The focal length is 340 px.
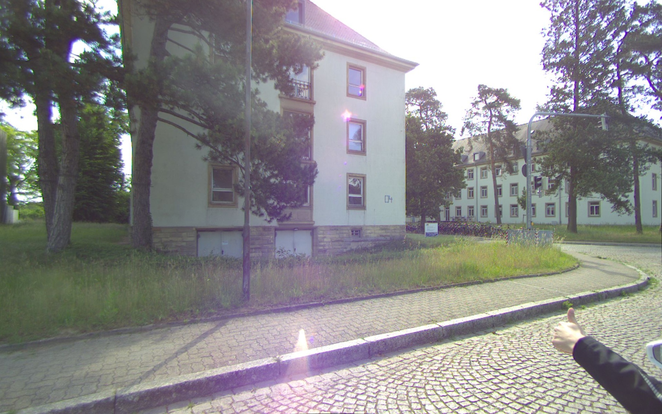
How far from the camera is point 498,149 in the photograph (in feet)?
172

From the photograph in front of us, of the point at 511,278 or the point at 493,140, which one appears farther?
the point at 493,140

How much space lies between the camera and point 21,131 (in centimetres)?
6488

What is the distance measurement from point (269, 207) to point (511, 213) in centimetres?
5688

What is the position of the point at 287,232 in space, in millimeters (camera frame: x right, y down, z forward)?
(-2701, 1269, 20038)

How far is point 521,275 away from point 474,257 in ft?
4.04

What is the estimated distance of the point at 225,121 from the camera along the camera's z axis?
809 cm

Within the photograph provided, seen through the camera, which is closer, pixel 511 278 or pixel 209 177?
pixel 511 278

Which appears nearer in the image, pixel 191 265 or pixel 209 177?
pixel 191 265

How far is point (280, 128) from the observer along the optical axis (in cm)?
1029

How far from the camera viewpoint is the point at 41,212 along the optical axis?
1186 cm

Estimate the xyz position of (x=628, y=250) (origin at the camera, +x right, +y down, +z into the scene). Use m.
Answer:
(14.06, 1.87, 16.21)

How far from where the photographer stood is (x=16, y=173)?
66462 millimetres

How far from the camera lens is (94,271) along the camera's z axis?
6.92 m

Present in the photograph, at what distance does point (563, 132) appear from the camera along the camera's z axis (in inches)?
1047

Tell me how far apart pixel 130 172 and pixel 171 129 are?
4910 mm

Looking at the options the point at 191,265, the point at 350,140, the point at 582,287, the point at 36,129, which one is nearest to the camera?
the point at 582,287

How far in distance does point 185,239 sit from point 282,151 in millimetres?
9331

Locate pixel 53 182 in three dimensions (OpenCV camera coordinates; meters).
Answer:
(-9.98, -0.92, 12.09)

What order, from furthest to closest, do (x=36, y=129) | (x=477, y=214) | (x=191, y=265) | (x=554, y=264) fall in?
(x=477, y=214)
(x=36, y=129)
(x=554, y=264)
(x=191, y=265)

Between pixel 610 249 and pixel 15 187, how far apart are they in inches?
3785

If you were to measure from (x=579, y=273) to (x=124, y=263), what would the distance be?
11196mm

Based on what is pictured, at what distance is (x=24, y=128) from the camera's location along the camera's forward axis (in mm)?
69515
